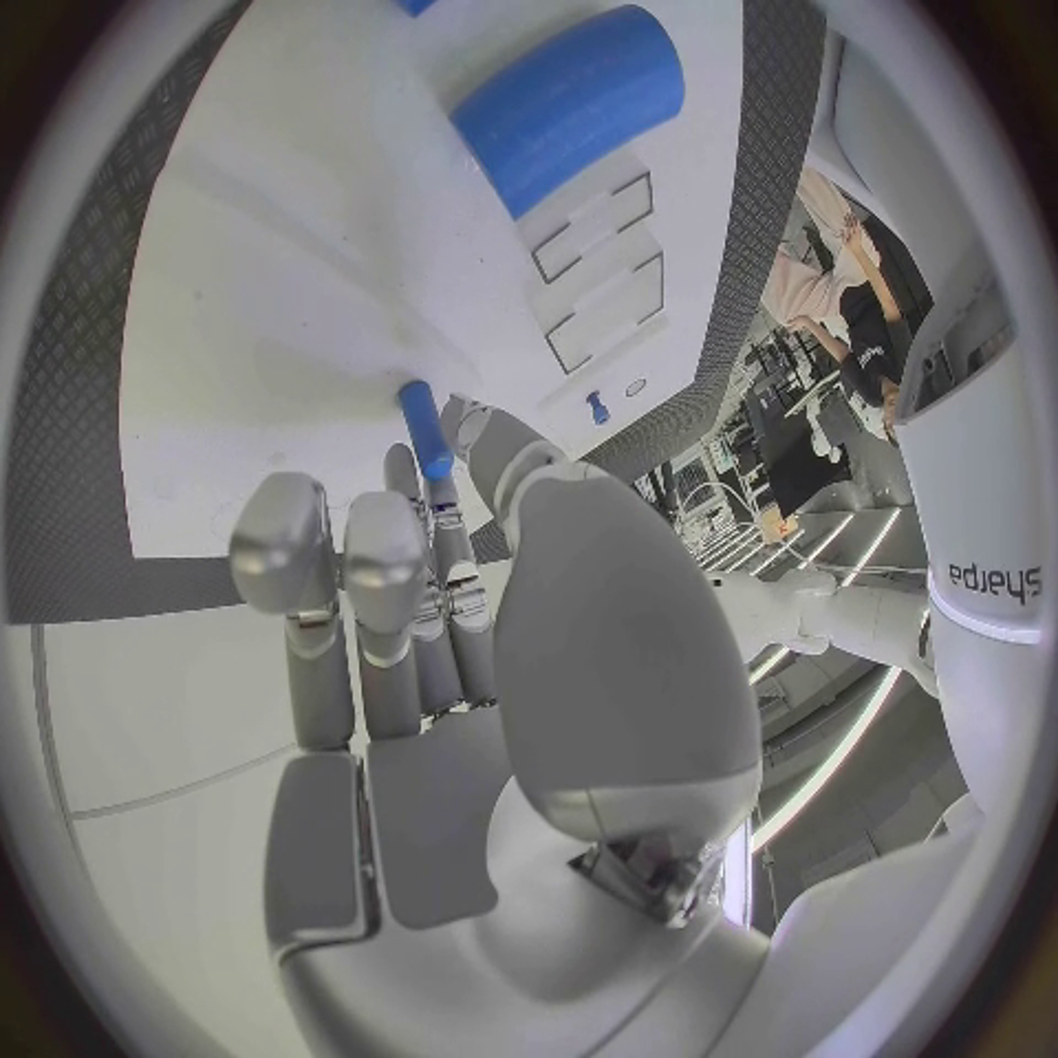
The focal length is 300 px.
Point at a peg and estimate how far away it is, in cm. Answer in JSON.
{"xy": [424, 430], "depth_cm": 12.7}
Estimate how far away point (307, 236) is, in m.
0.07
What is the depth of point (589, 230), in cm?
9.5
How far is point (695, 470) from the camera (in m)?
2.30
